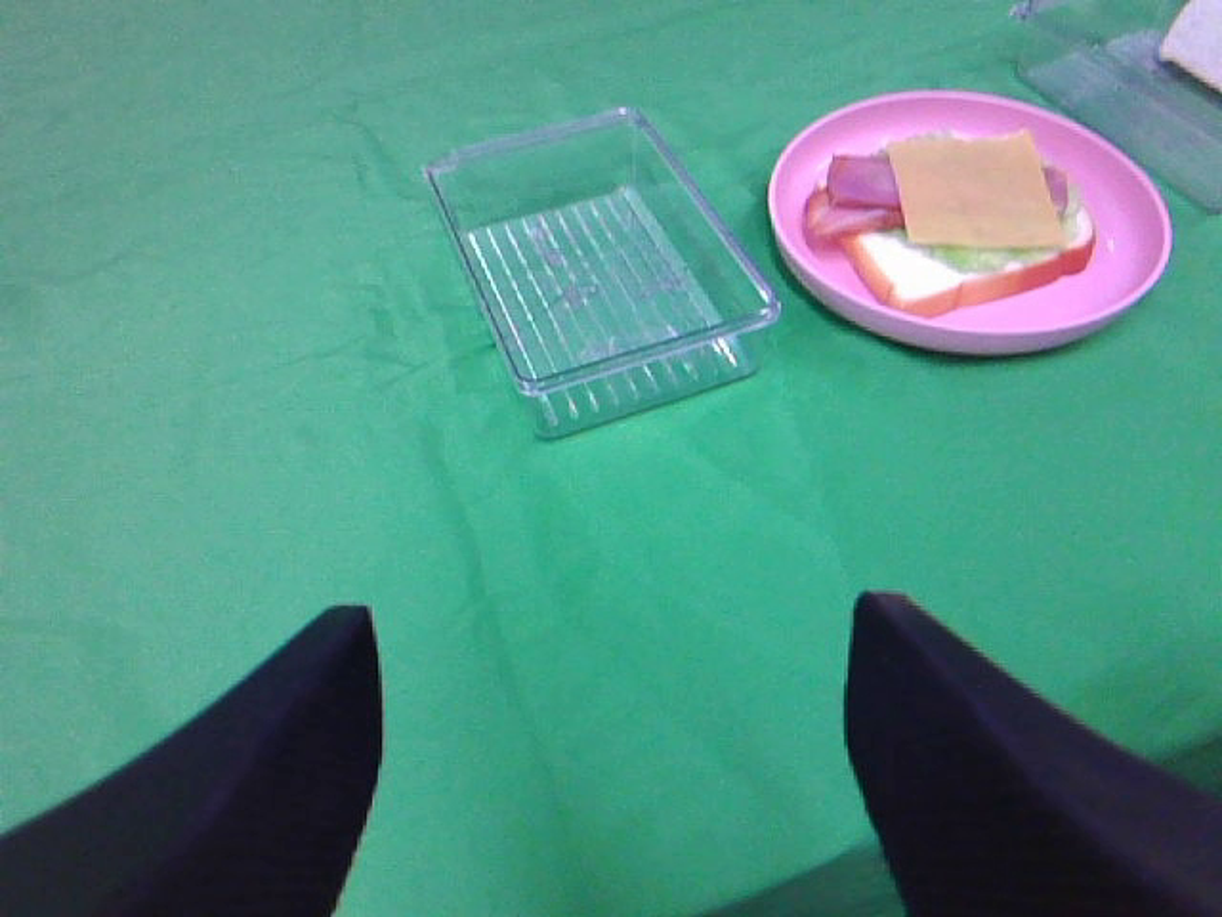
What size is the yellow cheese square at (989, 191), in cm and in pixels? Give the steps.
Real size ≈ 8.1 cm
Endpoints: (899, 198), (1048, 187)
Apparent size = √((1048 − 899)² + (198 − 187)²) = 149 px
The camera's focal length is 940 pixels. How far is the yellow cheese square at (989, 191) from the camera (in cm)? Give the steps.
Depth = focal length × real size / apparent size = 940 × 8.1 / 149 = 51.1 cm
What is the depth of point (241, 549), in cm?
43.3
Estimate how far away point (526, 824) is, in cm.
35.2
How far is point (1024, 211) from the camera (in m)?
0.514
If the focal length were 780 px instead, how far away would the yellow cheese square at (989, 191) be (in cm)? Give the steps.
Depth = focal length × real size / apparent size = 780 × 8.1 / 149 = 42.4 cm
